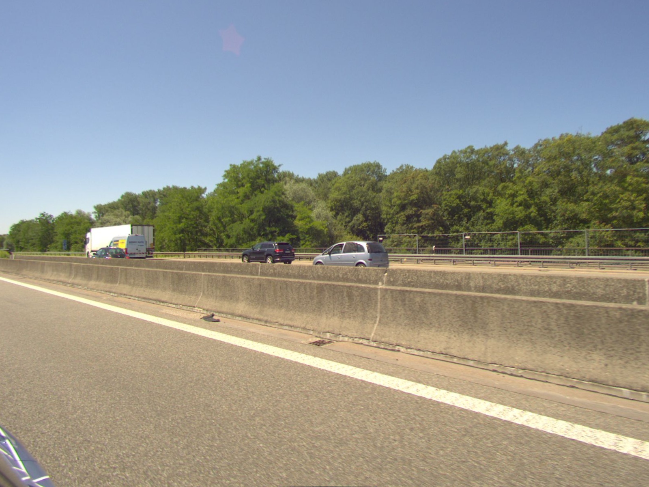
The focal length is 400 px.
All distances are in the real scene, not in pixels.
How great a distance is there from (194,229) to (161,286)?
182 feet

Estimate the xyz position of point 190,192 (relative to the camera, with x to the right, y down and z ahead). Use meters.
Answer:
(-22.11, -8.15, 67.08)

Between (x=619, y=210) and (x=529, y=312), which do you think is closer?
(x=529, y=312)

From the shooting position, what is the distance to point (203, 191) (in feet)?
213

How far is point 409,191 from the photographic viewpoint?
72.8 metres

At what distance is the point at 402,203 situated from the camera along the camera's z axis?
258ft

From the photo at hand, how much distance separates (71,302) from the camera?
1144cm

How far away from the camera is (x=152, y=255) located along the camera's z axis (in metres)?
36.2

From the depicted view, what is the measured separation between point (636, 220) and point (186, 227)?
61.8 m

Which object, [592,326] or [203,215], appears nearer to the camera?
[592,326]

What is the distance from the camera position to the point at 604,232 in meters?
51.6

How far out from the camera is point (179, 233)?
205 ft

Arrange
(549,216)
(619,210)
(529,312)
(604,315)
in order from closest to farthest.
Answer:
1. (604,315)
2. (529,312)
3. (619,210)
4. (549,216)

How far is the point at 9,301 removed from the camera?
12.0 m

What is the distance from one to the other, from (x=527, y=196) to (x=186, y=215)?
52406 mm

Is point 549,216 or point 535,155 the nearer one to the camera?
point 549,216

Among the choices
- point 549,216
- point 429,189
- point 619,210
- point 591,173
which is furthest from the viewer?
point 429,189

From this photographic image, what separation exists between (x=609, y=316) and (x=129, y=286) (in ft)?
38.8

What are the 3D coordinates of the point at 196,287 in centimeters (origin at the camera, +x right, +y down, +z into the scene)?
(-300, 99, 956)

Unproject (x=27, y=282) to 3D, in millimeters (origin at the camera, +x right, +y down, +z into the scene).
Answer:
(-14030, 1780, 19287)

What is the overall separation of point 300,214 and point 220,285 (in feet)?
154

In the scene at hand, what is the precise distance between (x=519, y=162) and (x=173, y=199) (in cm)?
5819

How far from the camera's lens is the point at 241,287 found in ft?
27.4
